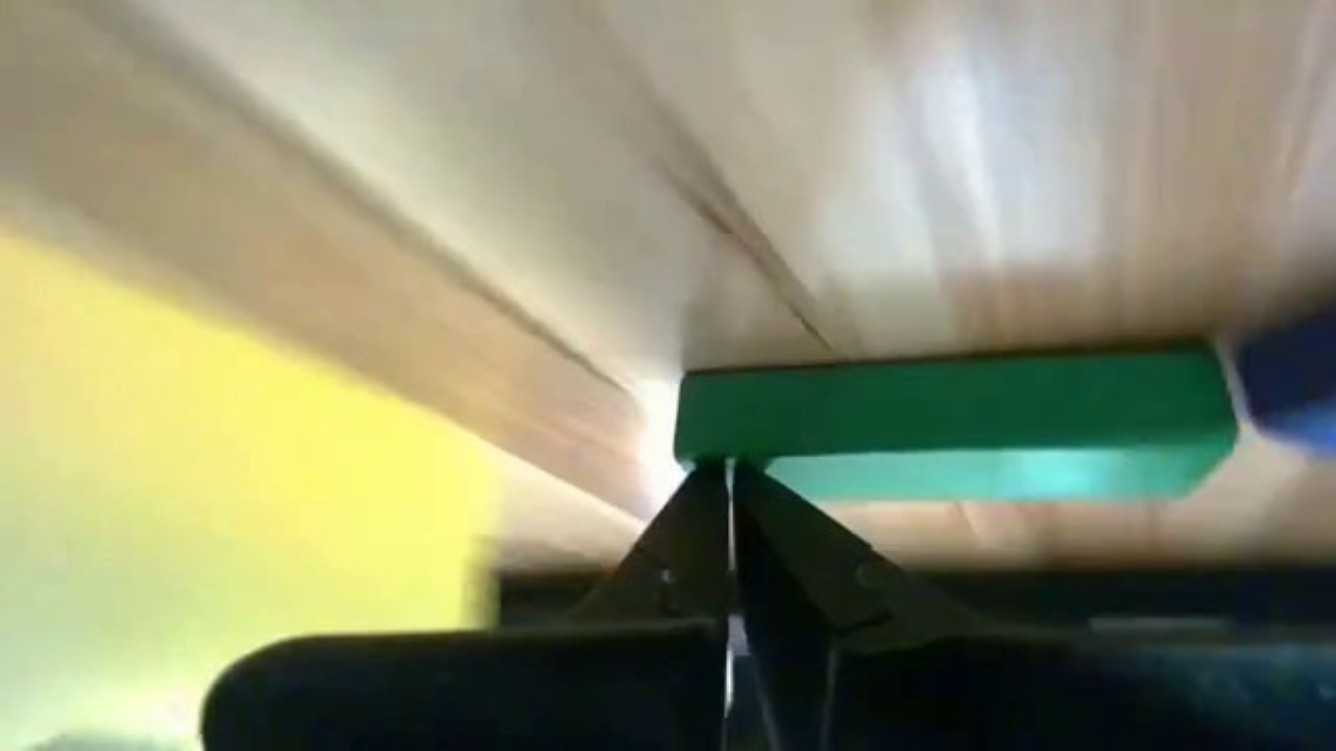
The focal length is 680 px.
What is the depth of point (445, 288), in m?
0.09
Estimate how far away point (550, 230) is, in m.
0.08
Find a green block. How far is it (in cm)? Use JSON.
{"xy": [1036, 426], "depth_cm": 9.4}
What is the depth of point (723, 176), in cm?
7.0
